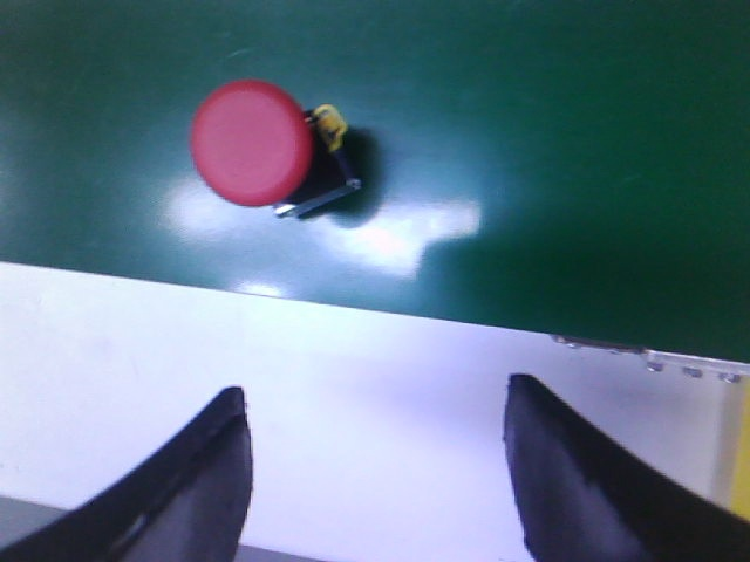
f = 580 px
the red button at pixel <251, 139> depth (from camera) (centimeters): 17
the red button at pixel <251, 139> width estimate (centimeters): 4
